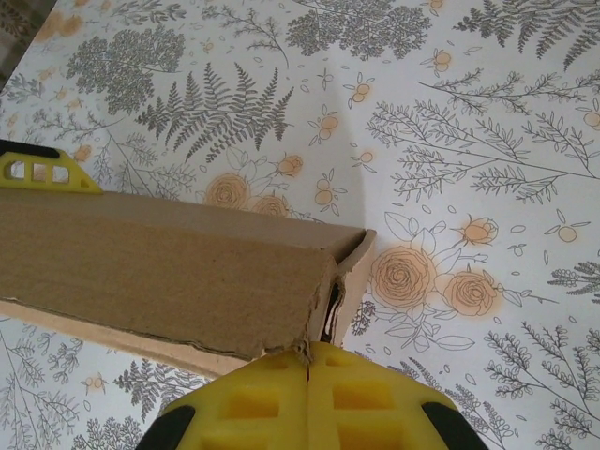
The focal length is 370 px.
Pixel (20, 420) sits 28.8 centimeters from the camera.
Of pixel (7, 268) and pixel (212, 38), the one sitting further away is pixel (212, 38).
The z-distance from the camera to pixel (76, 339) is 29.4 centimeters.
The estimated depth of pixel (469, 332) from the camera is 21.3 centimeters.
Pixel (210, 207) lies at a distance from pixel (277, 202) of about 5.1 centimeters.
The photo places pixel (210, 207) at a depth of 27.8 centimeters.
